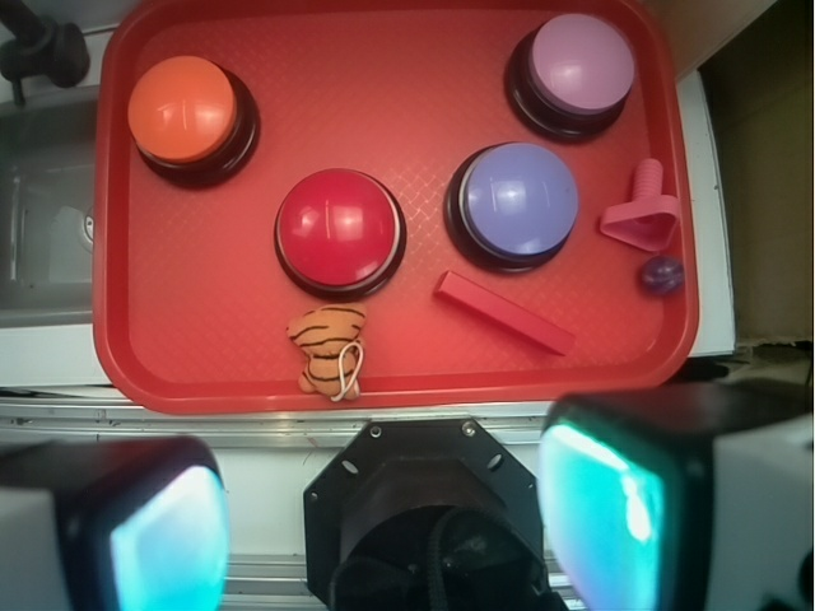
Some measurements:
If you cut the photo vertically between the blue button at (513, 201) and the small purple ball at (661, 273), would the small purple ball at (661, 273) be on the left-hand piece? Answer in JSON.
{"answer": "no"}
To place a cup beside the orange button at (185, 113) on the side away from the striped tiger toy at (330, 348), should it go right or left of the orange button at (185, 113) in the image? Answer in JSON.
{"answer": "left"}
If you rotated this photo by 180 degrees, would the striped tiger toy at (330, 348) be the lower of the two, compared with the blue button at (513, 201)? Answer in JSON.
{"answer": "no"}
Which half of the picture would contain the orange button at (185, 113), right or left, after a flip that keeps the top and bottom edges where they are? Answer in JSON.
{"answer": "right"}
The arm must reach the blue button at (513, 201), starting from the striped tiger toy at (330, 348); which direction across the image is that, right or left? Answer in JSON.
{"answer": "right"}
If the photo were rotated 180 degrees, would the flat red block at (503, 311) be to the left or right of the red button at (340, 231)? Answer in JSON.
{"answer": "left"}
